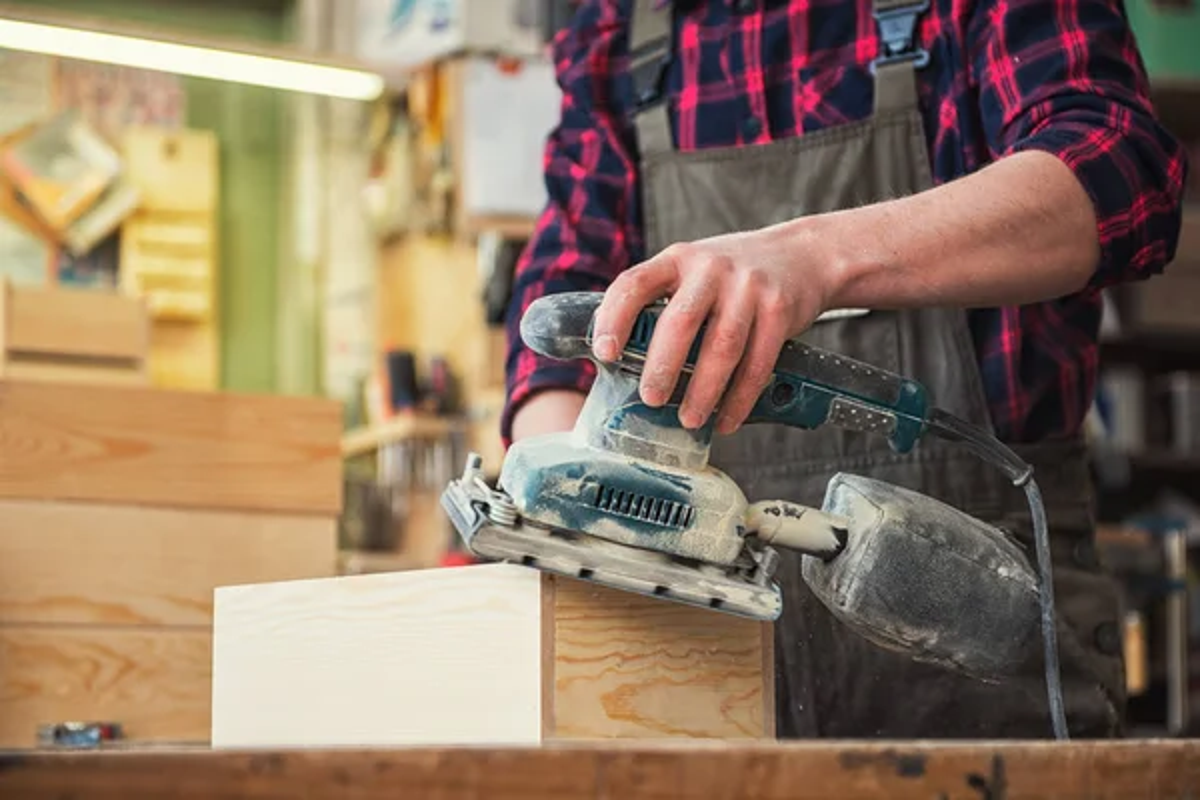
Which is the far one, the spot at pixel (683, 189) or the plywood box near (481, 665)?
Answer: the spot at pixel (683, 189)
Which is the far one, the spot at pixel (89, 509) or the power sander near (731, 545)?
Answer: the spot at pixel (89, 509)
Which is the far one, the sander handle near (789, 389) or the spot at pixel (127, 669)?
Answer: the spot at pixel (127, 669)
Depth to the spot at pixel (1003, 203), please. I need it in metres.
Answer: approx. 1.877 m
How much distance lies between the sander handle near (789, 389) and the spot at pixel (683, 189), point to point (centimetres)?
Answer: approx. 53.1 cm
